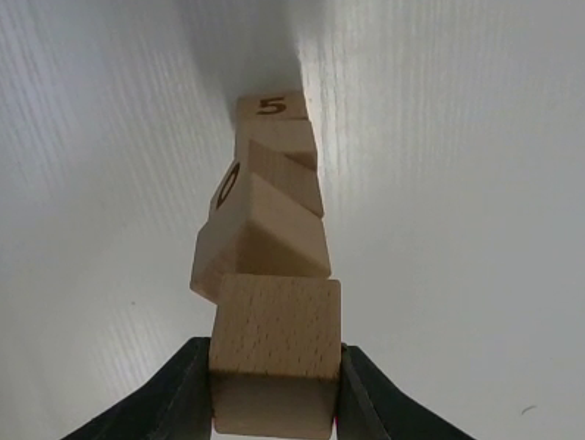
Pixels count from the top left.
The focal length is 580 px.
Which object, the point at column 412, row 127 or the point at column 268, row 255, has more distance to the camera?
A) the point at column 412, row 127
B) the point at column 268, row 255
A)
Which object, the point at column 353, row 250 or the point at column 53, row 99, has more distance to the camera?
A) the point at column 353, row 250
B) the point at column 53, row 99
A)
Which object, the point at column 444, row 174 or the point at column 475, row 420, has more distance to the camera?
A) the point at column 475, row 420
B) the point at column 444, row 174
A)
Tell me how far it is between the point at column 402, row 119 and the point at column 353, row 250.
A) 39 mm
B) 74 mm
C) 20 mm
B)
